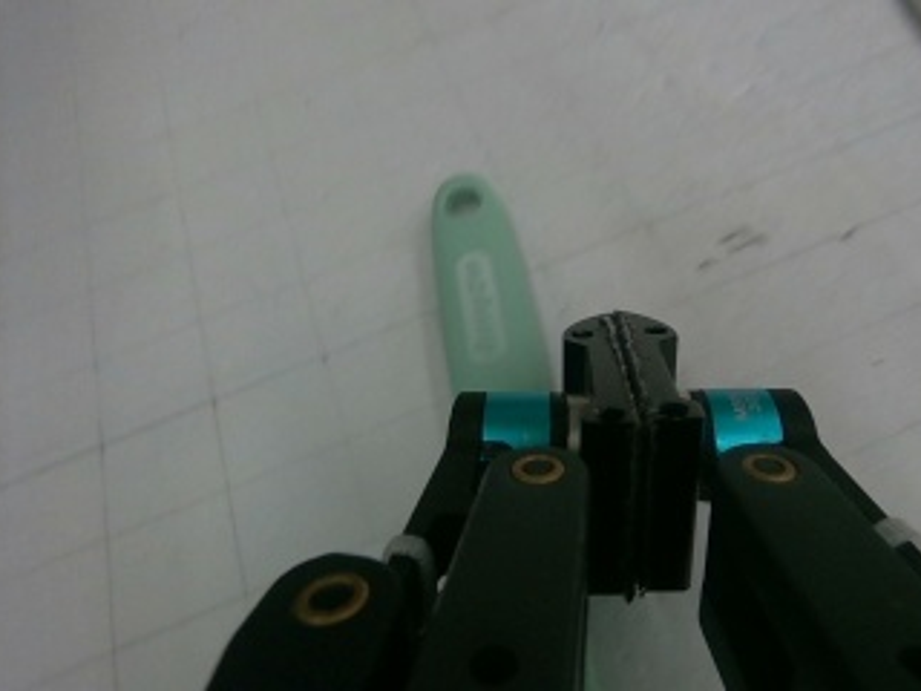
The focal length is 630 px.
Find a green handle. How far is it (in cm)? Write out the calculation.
Pixel: (487, 309)
Opposite edges: (439, 293), (524, 279)
Size in the image = sqrt((524 - 439)**2 + (293 - 279)**2) = 86 px
Actual size ~ 1.8 cm
Depth = focal length * actual size / size in the image = 630 * 1.8 / 86 = 13.2 cm
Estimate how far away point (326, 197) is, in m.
0.146
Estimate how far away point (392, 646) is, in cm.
5.1
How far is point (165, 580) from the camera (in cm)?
11.1
